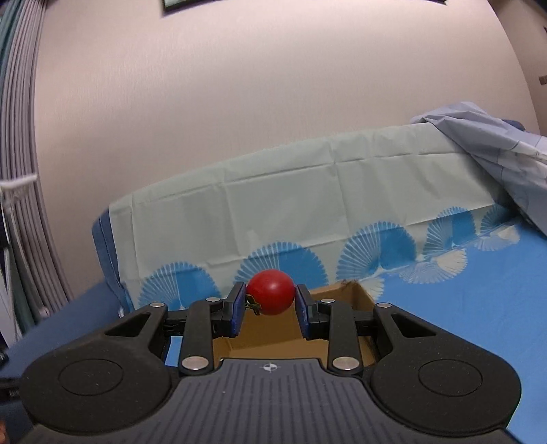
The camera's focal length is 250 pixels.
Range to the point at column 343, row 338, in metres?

0.070 metres

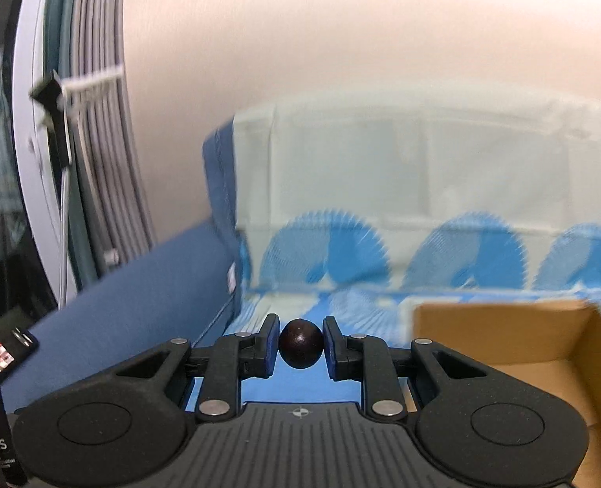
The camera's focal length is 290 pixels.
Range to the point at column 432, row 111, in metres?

0.493 metres

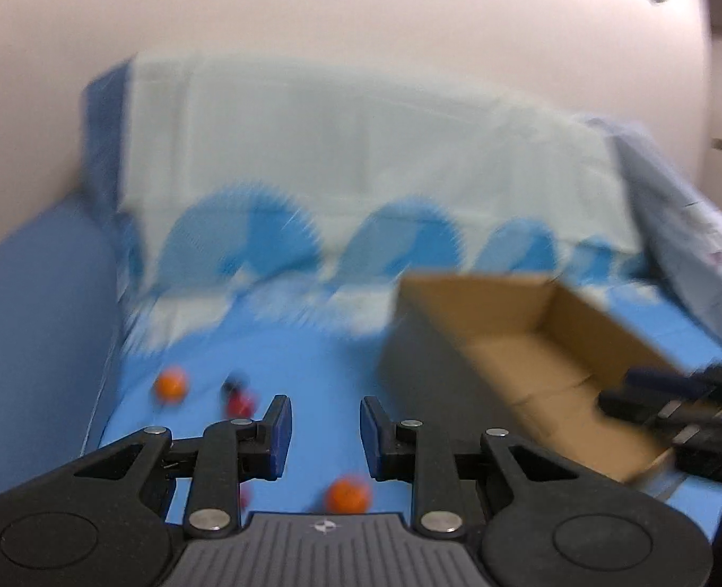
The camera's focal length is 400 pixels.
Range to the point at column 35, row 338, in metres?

0.232 metres

